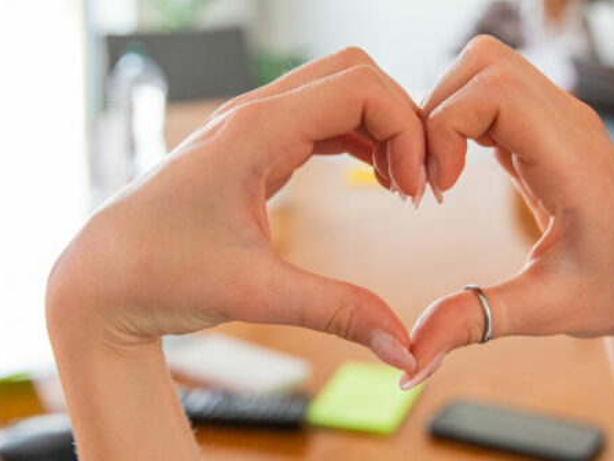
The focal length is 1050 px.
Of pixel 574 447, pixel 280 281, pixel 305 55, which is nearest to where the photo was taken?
pixel 280 281

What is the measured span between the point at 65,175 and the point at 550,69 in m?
1.15

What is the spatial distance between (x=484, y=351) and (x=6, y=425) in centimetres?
52

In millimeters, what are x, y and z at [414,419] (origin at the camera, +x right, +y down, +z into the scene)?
(103, 181, 1030)

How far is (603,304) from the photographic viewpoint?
2.19 ft

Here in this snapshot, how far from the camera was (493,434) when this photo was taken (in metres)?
0.98

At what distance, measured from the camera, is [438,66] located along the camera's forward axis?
496 cm

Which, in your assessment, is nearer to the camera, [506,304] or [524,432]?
[506,304]

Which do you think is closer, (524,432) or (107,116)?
(524,432)

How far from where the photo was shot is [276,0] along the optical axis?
573cm

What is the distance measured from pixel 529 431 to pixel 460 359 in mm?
183

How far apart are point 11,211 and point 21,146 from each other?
54cm

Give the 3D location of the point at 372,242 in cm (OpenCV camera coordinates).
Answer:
(10, 2, 162)

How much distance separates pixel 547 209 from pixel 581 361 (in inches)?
21.0

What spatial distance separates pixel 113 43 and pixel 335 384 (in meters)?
2.00

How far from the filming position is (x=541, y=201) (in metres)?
0.66

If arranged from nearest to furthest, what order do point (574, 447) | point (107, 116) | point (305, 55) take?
point (574, 447)
point (107, 116)
point (305, 55)

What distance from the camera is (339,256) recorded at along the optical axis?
5.10 ft

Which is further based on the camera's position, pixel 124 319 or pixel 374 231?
pixel 374 231

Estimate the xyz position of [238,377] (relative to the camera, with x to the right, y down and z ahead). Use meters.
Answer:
(-0.07, 0.15, 1.10)

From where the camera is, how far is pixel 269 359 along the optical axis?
1142 millimetres

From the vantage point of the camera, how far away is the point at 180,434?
0.62 meters

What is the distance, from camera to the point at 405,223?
5.66ft
